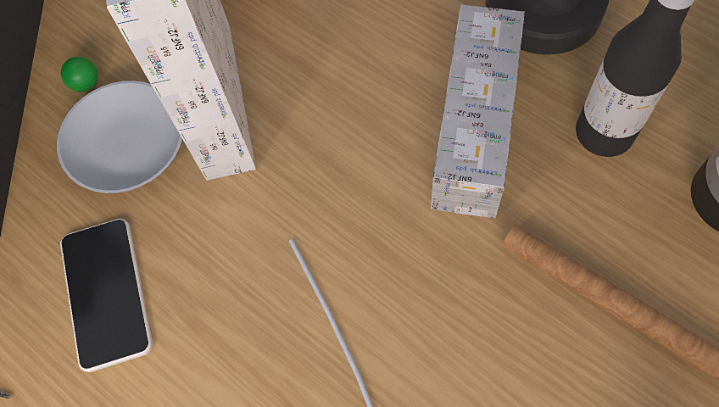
Estimate depth: pixel (307, 153). Measure in centimetres.

Depth: 76.7cm.

distance camera the phone seen at (105, 295)
Measure in centimetres.

That's 70.8cm.

Can you tell how far pixel (230, 246) is from the camera, in centimetres?

Looks like 73.0cm.

dist the ball seen at (79, 74) to pixel (307, 153), in centimetres?

The distance is about 25.9cm.

Distance from the bowl seen at (117, 138) to pixel (120, 236), in centimetres?

Estimated: 11.5cm.

How far is the box seen at (478, 112) from where the picture was taken, in centimetres?

69.1cm or so.

What's the z-distance of the bowl seen at (117, 138) from the camera, in centimetres?

Around 78.3cm.

Between pixel (643, 16) and the ball seen at (79, 74), which is further from where the shot was taken?

Probably the ball seen at (79, 74).

